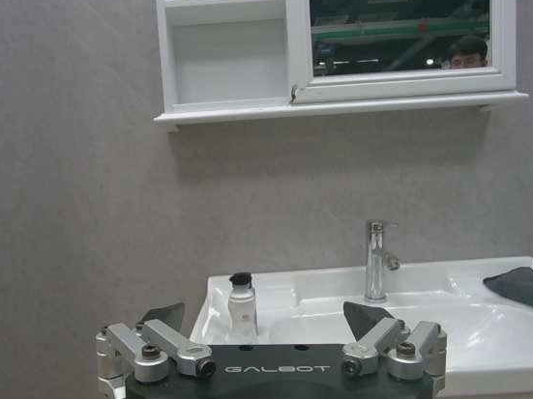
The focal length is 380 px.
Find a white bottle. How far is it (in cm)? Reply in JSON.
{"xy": [242, 300], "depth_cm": 56.7}
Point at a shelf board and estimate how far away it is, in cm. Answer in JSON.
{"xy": [247, 7], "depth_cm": 82.9}
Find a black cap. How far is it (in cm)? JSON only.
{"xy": [240, 277], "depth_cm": 57.3}
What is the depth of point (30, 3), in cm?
88.8
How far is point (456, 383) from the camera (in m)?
0.48
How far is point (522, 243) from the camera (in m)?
0.93
